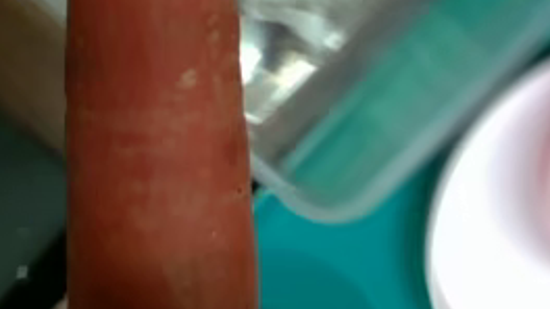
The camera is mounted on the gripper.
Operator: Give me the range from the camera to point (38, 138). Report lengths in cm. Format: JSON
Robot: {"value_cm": 28.8}
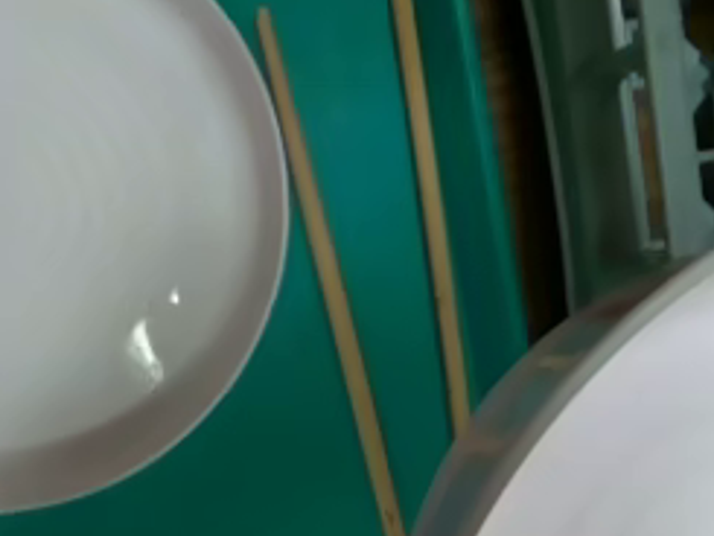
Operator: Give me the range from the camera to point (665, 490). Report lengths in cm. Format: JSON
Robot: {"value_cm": 11.8}
